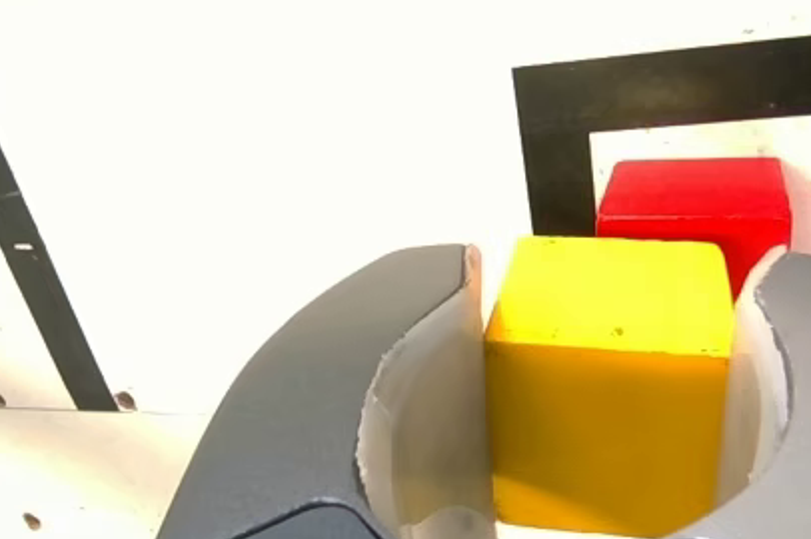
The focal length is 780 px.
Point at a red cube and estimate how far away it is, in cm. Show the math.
Location: (728, 204)
Edge pixels: (598, 227), (790, 227)
Span in the image = 790 - 598 = 192 px
Physical span: about 3.9 cm
Distance from the camera = focal length * physical span / span in the image = 780 * 3.9 / 192 = 15.8 cm
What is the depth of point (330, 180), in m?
0.23
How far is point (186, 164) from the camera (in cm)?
23.6
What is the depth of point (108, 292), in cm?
26.9
